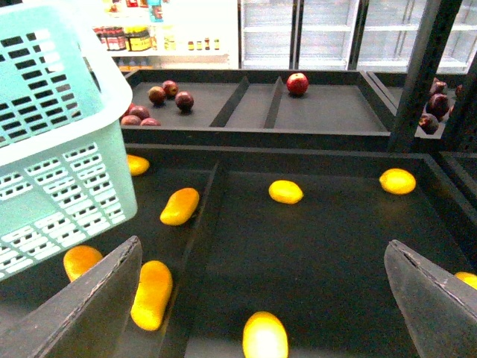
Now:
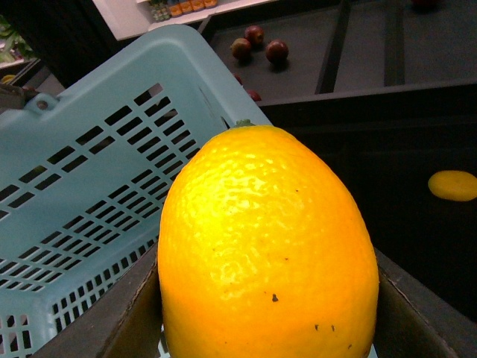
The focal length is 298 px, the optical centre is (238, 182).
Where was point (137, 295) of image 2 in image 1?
on the gripper
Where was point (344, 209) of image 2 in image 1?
moved
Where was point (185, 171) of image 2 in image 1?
moved
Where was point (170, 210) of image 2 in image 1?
moved
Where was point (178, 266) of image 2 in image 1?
moved
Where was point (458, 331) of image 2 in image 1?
on the gripper
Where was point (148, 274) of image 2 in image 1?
on the gripper
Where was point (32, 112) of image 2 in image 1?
out of view
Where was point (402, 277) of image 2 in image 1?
on the gripper
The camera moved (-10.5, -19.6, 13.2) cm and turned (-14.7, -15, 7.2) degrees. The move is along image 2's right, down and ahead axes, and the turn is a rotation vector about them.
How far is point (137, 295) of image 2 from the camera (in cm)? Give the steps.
In image 1: it moves with the camera, so can't triangulate
Depth by eye ≈ 6.9 cm
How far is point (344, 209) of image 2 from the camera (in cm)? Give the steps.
In image 1: it moved, so can't triangulate
Depth by eye ≈ 7.3 cm
